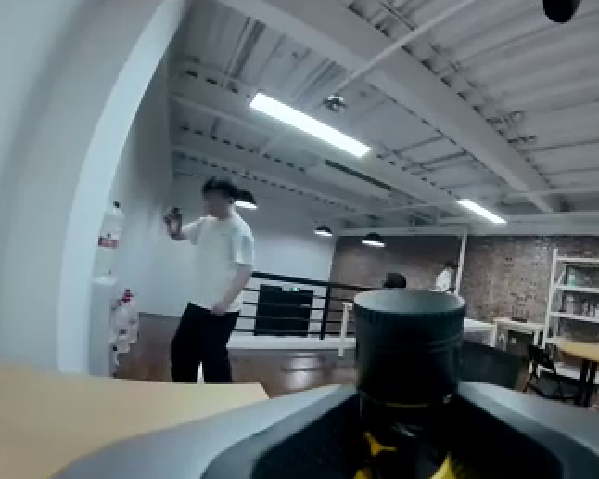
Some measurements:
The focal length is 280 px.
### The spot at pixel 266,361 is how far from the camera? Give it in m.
3.35

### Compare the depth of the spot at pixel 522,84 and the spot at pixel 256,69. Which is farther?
spot at pixel 256,69

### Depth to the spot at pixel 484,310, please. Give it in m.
4.24

